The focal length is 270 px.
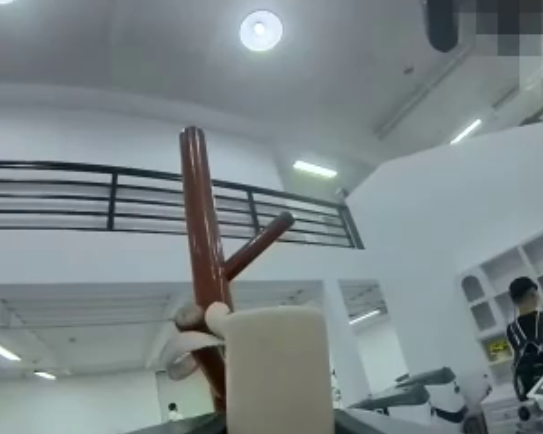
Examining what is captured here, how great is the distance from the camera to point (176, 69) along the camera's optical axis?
3776 mm

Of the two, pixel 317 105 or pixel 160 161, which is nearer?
pixel 160 161

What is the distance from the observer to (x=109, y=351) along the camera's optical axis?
4.040 metres

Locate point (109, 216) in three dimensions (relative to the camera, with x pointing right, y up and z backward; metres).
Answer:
(-1.429, 0.053, -2.263)

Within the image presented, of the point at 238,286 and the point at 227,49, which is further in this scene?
the point at 227,49

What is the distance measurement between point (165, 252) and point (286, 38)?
3476mm

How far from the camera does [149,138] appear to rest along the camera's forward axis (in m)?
3.268

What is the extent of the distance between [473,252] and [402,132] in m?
4.202

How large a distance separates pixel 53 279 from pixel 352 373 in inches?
107.92

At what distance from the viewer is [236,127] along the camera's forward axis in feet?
13.419

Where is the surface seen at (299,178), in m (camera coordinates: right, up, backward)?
(0.613, 0.871, -6.117)

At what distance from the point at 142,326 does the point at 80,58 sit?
12.150ft

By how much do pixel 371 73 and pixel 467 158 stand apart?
2.715 metres

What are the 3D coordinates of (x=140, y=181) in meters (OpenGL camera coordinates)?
(-1.343, 0.398, -2.729)

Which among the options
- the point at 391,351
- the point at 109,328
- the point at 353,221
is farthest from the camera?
the point at 391,351

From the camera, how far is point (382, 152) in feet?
20.235

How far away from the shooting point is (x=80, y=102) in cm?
304.3

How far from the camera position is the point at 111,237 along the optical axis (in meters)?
2.072

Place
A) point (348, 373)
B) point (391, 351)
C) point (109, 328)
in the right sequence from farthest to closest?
point (391, 351), point (109, 328), point (348, 373)

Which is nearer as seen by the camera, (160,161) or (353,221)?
(160,161)

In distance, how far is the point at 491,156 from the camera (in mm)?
2284

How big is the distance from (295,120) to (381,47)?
6.087ft

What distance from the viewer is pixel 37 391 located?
4323 millimetres
